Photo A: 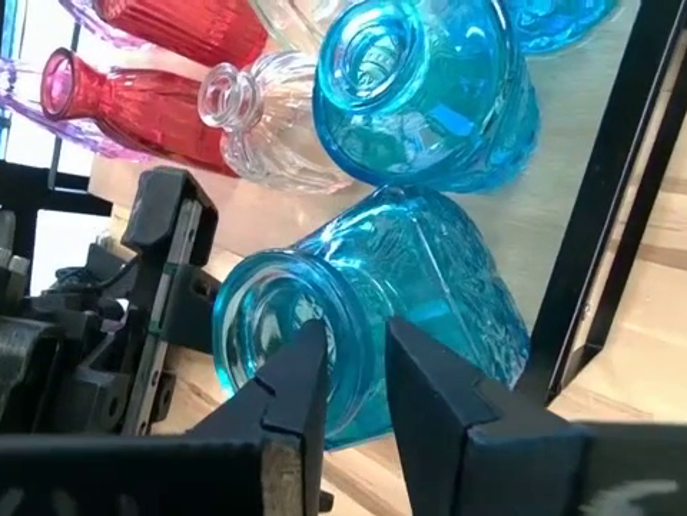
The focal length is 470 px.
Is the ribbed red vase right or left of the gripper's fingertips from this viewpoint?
left
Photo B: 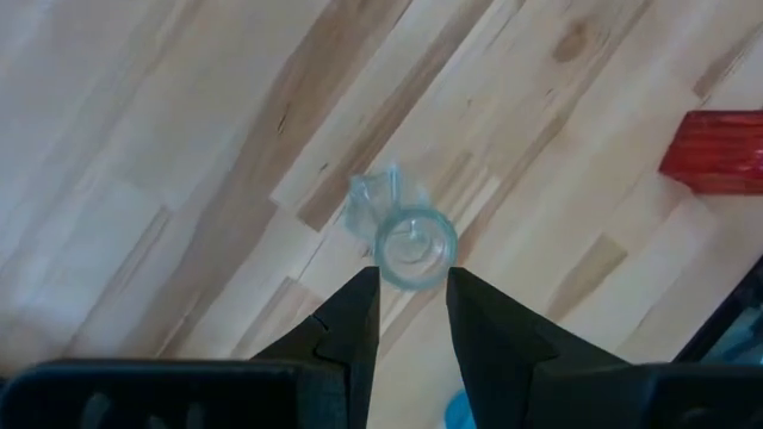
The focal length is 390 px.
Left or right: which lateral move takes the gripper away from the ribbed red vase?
left
